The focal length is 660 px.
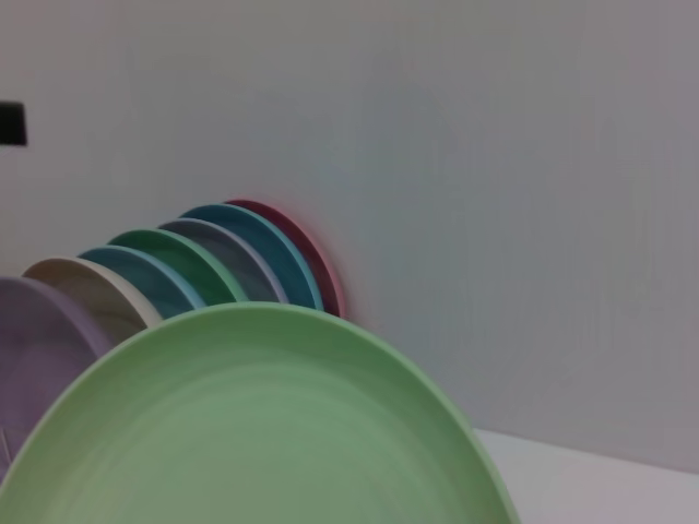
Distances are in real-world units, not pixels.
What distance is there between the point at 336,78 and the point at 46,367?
0.921ft

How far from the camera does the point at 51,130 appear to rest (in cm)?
66.1

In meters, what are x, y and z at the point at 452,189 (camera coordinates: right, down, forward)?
(0.070, -0.054, 0.483)

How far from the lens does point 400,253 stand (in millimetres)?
526

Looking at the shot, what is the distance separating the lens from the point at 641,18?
0.386 meters

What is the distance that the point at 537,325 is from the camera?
0.490m

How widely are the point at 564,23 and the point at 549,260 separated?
157mm

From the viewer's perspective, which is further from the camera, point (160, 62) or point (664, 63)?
point (160, 62)

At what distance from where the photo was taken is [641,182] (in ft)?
1.375

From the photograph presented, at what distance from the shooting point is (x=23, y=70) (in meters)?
0.646

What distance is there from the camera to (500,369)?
0.520 meters

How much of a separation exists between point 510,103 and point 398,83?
0.082 m

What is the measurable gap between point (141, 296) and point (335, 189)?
0.596 ft

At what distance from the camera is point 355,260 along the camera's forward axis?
550mm

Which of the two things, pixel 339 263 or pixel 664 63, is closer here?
pixel 664 63

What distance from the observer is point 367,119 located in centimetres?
49.4

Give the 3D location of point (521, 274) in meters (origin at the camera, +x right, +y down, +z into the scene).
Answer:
(0.120, 0.008, 0.482)

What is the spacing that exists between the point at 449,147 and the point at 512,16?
0.095 metres

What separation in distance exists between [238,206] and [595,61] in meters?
0.317

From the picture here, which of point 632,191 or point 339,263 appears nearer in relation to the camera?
point 632,191

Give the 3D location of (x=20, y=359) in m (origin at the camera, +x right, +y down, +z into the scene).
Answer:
(-0.212, 0.060, 0.420)
